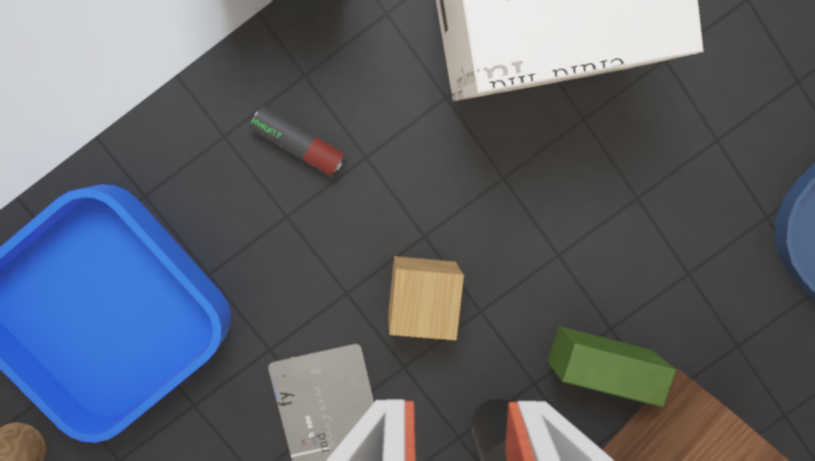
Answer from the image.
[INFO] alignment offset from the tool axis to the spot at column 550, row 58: 5.1 centimeters right, 4.7 centimeters up
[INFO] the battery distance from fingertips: 26.6 centimeters
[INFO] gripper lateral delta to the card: 5.7 centimeters left
